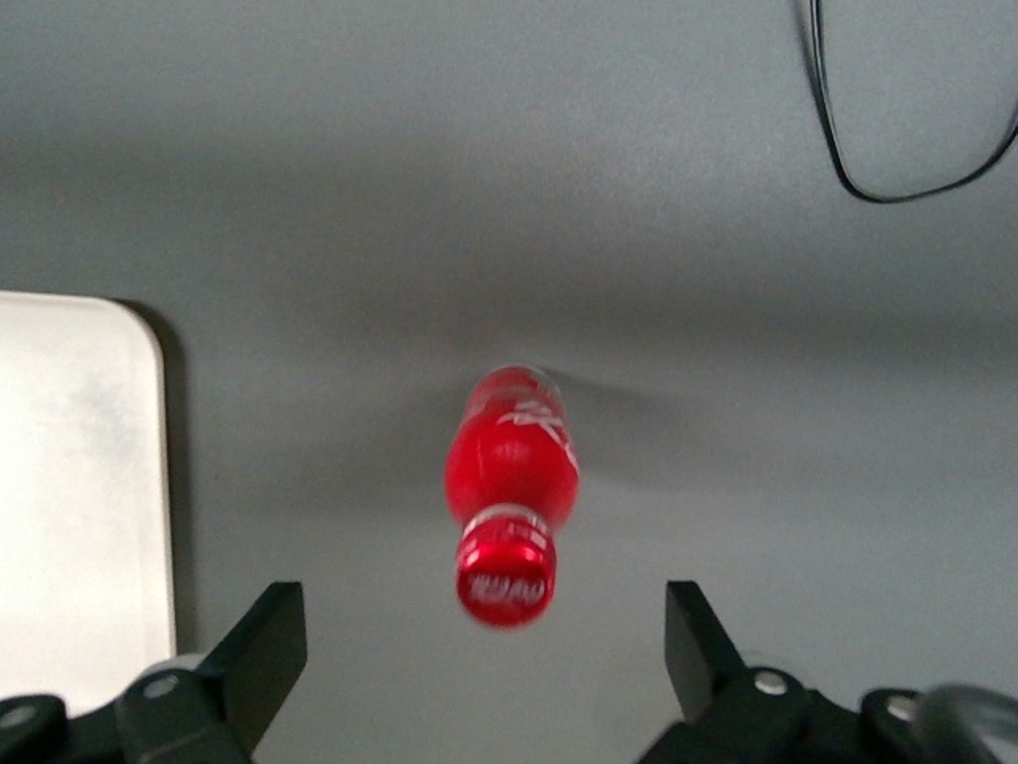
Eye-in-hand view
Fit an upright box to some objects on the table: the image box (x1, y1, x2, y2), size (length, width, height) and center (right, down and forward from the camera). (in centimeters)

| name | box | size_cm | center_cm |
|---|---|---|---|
| red plastic bottle | [445, 366, 579, 627] | [4.7, 4.3, 18.0] | [0.3, 2.7, 24.7] |

